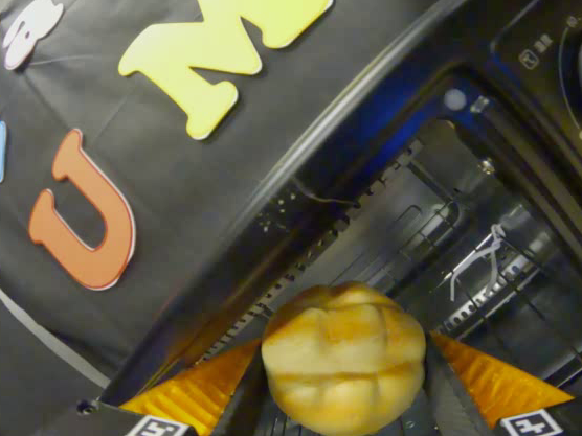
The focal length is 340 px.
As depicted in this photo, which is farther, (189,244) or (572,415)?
(189,244)

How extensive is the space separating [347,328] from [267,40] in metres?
0.507

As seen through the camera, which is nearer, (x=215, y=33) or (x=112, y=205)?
(x=215, y=33)

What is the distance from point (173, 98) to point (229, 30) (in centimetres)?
15.9

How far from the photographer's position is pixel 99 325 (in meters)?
0.631

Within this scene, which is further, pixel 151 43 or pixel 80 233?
pixel 80 233

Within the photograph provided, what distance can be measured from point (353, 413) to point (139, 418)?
7.3 cm

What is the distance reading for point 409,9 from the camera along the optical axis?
0.405m

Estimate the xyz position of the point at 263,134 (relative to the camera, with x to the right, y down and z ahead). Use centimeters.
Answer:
(-4.3, -14.0, 48.8)

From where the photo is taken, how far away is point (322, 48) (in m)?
0.448

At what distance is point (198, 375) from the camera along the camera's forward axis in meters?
0.112

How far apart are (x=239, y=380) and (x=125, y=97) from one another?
2.011 feet

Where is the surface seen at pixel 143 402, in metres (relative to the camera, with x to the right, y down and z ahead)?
(-0.052, 0.069, 0.091)

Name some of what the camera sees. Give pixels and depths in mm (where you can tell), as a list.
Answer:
- golden round bun (343, 359): 113 mm
- open black toaster oven (504, 225)

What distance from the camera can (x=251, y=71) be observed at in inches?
18.92

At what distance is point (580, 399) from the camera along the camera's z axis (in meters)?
0.056

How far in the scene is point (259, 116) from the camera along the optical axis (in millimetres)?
487

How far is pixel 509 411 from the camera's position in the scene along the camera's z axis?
0.072 metres
